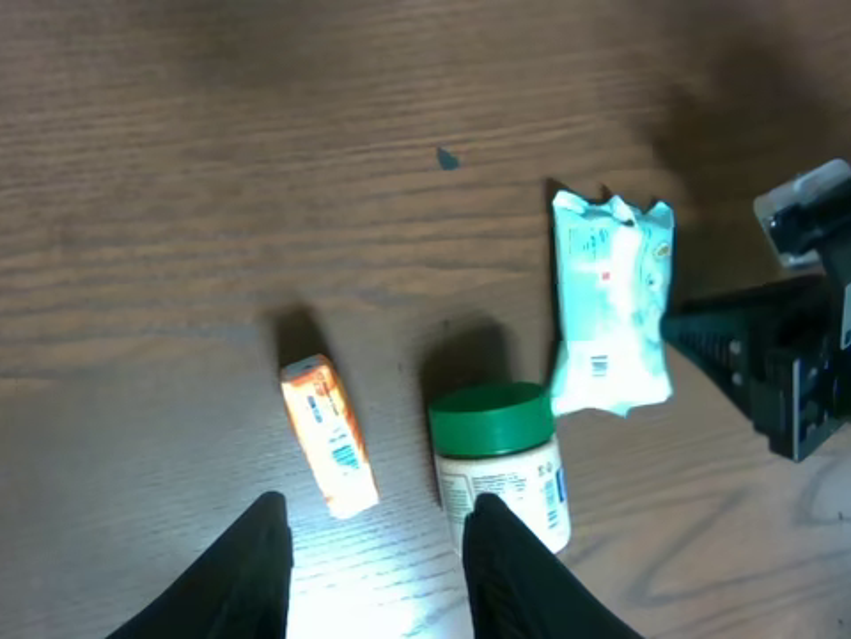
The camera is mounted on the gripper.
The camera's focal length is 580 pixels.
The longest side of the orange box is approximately 0.08 meters.
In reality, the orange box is 0.03 meters wide.
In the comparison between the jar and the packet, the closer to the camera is the jar.
